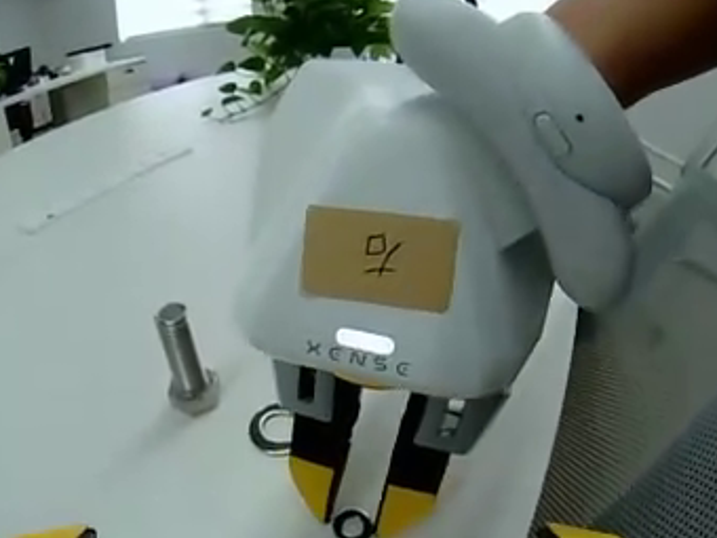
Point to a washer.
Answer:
<357, 526>
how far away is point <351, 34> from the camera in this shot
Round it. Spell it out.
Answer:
Eighty-eight centimetres.
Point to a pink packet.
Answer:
No pink packet in view.
